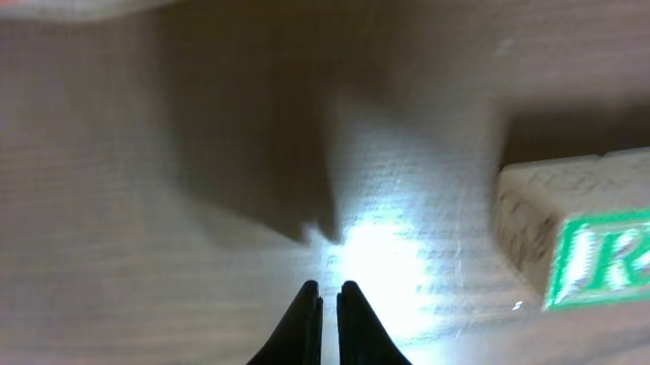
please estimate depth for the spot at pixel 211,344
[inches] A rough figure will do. It's about 5 inches away.
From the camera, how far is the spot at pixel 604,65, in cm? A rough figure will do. 9 centimeters or so.
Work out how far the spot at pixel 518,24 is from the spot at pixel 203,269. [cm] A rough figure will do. I'd say 12 centimeters.
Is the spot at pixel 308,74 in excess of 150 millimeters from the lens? No.
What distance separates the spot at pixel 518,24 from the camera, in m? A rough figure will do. Its depth is about 0.08 meters.
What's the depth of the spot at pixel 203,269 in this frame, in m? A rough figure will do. The depth is 0.11 meters.
